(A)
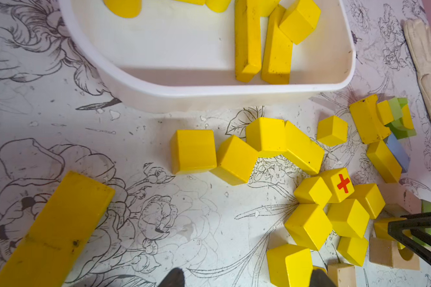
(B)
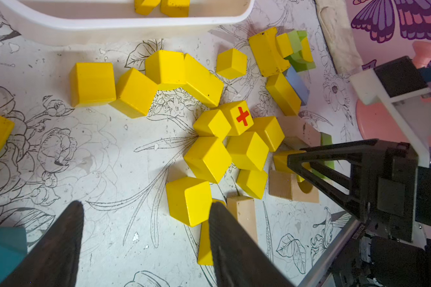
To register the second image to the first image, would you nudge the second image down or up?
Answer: Down.
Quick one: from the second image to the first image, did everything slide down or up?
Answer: Down.
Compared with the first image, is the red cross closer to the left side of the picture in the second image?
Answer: Yes.
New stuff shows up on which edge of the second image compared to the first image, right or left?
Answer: Right.
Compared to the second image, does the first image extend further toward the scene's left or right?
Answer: Left.
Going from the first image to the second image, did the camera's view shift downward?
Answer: Yes.
